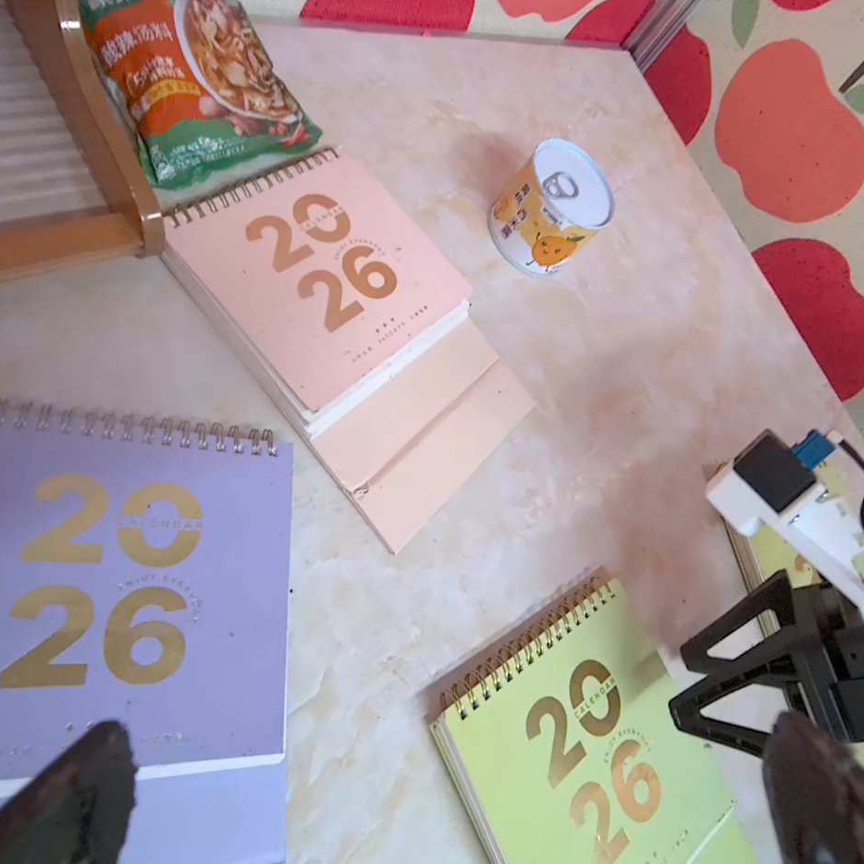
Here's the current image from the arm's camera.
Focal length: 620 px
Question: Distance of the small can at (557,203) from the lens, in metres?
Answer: About 0.439m from the camera.

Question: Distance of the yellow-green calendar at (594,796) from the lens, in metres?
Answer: About 0.329m from the camera.

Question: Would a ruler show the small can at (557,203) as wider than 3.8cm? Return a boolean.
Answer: true

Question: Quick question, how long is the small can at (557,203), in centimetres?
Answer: Somewhere around 9.5cm.

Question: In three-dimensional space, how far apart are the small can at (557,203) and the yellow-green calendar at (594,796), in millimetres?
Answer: approx 344mm

